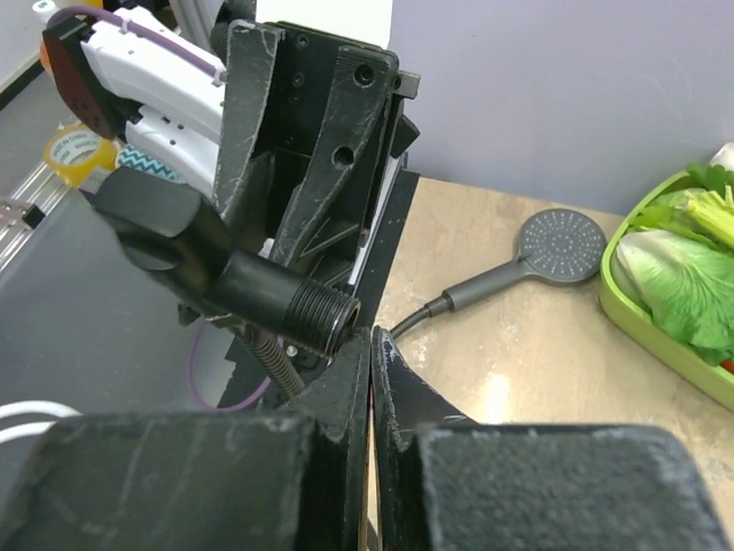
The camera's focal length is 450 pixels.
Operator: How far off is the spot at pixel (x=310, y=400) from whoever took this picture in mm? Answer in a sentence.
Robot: Relative to the camera, the spot at pixel (x=310, y=400) sits at a depth of 86 millimeters.
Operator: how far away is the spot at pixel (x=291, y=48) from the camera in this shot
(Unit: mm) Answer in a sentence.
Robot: In camera coordinates, the spot at pixel (x=291, y=48) has a depth of 188 millimeters.
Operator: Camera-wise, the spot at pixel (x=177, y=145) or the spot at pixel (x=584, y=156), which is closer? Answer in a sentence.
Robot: Between the spot at pixel (x=177, y=145) and the spot at pixel (x=584, y=156), the lens is nearest to the spot at pixel (x=177, y=145).
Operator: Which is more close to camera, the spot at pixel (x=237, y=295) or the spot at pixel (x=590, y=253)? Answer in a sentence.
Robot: Of the spot at pixel (x=590, y=253) and the spot at pixel (x=237, y=295), the one nearer the lens is the spot at pixel (x=237, y=295).
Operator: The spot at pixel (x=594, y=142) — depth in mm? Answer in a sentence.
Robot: The spot at pixel (x=594, y=142) is at a depth of 633 millimeters.
